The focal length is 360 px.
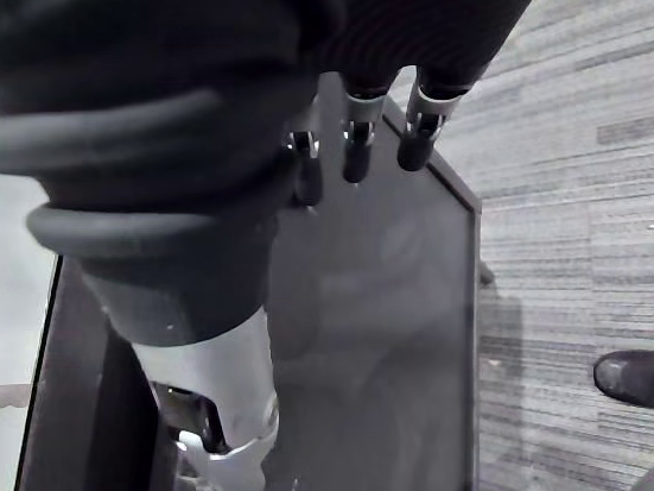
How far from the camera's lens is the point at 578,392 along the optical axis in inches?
21.38

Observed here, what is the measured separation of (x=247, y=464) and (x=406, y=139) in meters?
0.137

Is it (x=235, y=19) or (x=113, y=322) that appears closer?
(x=235, y=19)

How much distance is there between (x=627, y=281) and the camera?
1.776ft

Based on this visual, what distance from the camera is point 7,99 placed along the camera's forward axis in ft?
0.135

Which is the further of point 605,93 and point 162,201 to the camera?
point 605,93

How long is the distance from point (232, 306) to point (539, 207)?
0.667 metres

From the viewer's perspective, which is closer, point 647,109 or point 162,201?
point 162,201

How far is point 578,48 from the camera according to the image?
2.097 ft

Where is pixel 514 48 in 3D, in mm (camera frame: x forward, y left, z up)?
(698, -347, 367)

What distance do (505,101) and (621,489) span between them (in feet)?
2.037

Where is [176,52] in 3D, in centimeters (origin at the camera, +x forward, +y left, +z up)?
(4.2, 1.8, 2.3)

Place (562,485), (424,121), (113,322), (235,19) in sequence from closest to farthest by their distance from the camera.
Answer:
(235,19)
(113,322)
(424,121)
(562,485)

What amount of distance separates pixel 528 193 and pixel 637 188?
0.452 feet

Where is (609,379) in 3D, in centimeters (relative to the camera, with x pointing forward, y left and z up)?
(51.6, -38.5, -18.4)

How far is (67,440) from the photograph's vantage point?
7.8cm

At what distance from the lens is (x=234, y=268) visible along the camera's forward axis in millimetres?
59

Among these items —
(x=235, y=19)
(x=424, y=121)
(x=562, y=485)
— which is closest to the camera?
(x=235, y=19)

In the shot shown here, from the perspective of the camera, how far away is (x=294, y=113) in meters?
0.061

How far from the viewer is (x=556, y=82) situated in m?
0.645

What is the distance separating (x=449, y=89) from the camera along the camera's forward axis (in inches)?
4.08

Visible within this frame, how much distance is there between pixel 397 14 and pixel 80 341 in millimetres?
95

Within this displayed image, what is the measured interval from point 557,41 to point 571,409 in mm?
609
